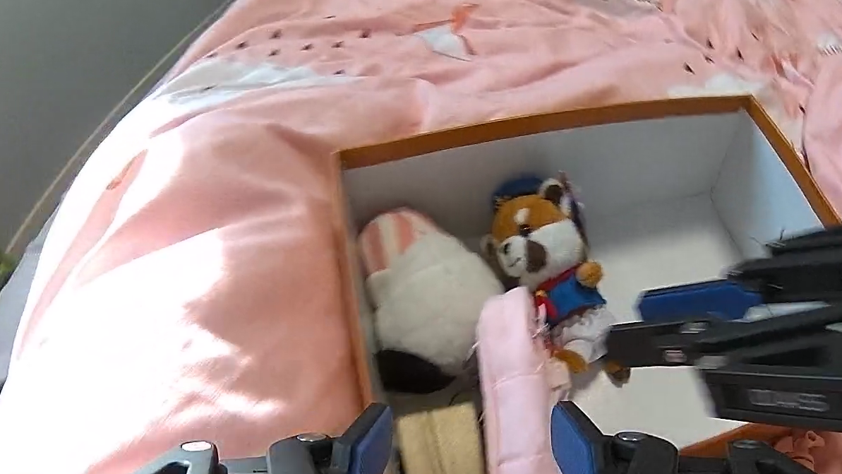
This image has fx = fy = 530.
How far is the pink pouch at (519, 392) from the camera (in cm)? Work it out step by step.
True size: about 4.4 cm
Edges: (481, 396), (567, 389)
Apparent size = sqrt((567 - 481)^2 + (396 - 389)^2) = 86 px
Distance from the camera = focal length * true size / apparent size = 530 * 4.4 / 86 = 27.1 cm
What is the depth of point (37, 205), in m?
1.087
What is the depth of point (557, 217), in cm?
32.8
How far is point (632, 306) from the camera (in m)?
0.376
